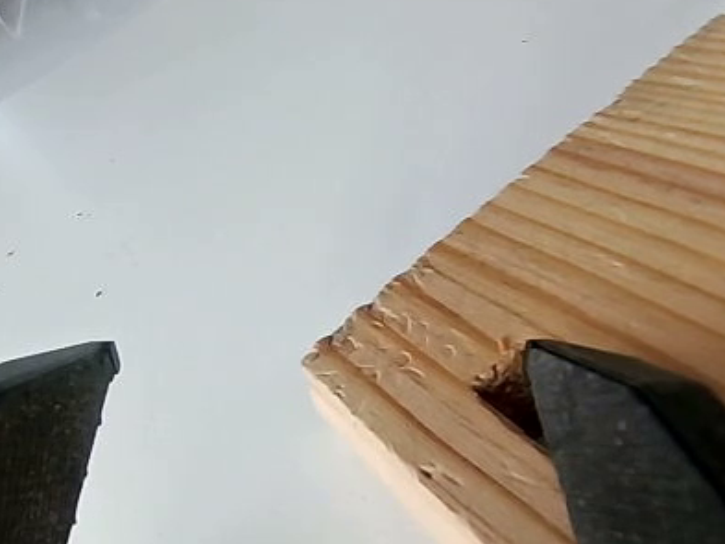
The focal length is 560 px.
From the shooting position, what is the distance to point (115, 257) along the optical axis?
0.216 meters

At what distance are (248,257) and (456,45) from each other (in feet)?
0.407

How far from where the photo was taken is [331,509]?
0.390 ft

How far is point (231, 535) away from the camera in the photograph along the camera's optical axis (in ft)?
0.394

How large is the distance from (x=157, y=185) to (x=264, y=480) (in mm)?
161

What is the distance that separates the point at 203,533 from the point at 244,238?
0.105m

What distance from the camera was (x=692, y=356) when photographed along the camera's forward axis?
0.103 m

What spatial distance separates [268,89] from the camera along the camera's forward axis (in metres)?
0.271

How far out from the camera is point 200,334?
0.558 feet

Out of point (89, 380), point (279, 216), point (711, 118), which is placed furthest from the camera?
point (279, 216)

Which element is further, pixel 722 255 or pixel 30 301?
pixel 30 301

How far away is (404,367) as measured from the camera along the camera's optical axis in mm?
114

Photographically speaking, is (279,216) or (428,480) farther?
(279,216)

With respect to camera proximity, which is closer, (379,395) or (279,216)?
(379,395)

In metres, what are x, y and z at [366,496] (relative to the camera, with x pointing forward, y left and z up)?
(0.120, -0.001, -0.049)

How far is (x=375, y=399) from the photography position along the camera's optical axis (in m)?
0.110

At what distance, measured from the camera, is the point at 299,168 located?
21.7 cm

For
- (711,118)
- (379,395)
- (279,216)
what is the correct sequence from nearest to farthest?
(379,395) < (711,118) < (279,216)

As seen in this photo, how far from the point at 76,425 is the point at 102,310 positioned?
0.127 m

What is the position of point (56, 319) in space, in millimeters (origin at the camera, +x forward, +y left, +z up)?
(199, 115, -18)

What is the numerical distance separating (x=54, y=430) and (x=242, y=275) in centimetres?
11.4

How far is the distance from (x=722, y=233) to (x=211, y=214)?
0.162 m

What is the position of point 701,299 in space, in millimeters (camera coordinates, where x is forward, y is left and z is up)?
(110, -62, -5)
